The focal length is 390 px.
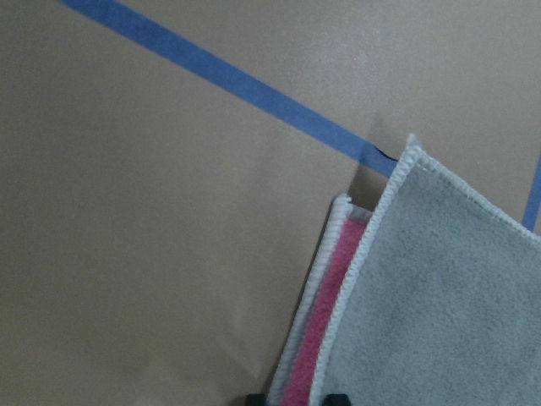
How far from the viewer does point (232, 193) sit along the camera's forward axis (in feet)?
0.505

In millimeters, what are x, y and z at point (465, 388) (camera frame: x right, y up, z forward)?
(96, -90, 192)

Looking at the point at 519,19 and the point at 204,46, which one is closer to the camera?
the point at 204,46

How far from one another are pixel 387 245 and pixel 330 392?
68mm

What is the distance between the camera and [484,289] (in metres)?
0.193

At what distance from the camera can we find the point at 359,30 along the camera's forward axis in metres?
0.173

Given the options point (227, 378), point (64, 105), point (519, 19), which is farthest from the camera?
point (519, 19)

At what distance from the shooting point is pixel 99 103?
0.449 ft

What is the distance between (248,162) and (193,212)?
29 mm

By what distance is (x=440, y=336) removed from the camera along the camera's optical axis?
186 mm

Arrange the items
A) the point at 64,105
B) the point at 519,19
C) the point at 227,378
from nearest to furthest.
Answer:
the point at 64,105 < the point at 227,378 < the point at 519,19

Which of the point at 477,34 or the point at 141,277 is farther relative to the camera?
the point at 477,34

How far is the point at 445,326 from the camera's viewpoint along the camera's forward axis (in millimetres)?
187

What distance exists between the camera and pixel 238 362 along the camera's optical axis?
0.156m

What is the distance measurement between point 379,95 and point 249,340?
0.120 metres

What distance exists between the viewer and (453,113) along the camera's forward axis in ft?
0.629

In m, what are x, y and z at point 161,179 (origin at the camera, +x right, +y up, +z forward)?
(-0.040, 0.009, 0.144)

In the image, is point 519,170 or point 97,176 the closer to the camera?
point 97,176

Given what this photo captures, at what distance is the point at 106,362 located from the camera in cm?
13.9

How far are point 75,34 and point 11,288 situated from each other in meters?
0.088

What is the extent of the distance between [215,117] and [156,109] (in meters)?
0.022

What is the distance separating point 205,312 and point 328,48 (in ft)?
0.394

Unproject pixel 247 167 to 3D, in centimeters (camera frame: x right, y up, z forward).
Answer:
(-0.9, 1.5, 15.6)
